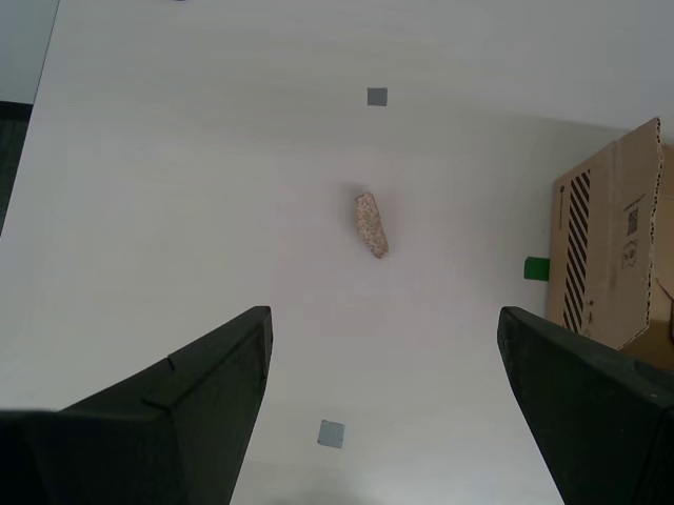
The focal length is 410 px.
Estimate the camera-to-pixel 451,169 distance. 46.3 centimeters
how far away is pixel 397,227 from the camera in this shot 45.5 centimeters
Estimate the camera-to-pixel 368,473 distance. 41.9 centimeters
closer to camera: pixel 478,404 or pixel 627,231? pixel 627,231
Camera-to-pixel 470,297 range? 44.5 centimeters
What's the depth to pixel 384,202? 45.9 centimeters
